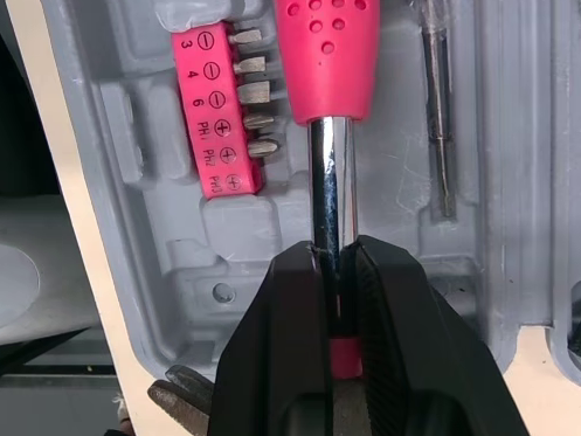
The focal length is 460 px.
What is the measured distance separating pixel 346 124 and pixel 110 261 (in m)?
0.097

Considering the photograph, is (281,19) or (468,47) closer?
(281,19)

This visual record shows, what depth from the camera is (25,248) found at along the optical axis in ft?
0.888

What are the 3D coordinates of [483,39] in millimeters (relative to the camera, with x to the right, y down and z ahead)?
(46, -43, 109)

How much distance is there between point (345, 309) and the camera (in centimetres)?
9.3

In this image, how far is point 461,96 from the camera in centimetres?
11.8

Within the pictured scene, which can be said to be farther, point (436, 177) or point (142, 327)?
point (142, 327)

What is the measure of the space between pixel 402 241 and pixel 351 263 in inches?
1.80

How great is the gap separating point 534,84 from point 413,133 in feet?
0.102

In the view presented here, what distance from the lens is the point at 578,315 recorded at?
13.3cm

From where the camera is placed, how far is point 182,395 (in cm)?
8.9

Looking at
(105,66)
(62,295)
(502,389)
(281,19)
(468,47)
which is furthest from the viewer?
(62,295)

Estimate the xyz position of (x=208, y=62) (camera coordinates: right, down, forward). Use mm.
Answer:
(-22, -43, 125)

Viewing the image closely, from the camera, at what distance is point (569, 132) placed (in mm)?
114

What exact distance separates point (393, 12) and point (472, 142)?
39 millimetres

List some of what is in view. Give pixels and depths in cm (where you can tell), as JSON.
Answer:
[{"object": "slim clear-handled screwdriver", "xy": [434, 80]}, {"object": "hammer", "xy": [325, 21], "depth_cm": 8.8}, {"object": "pink bit holder", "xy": [212, 103], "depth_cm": 12.9}]

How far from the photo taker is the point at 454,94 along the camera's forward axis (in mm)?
119

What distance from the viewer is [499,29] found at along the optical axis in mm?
108
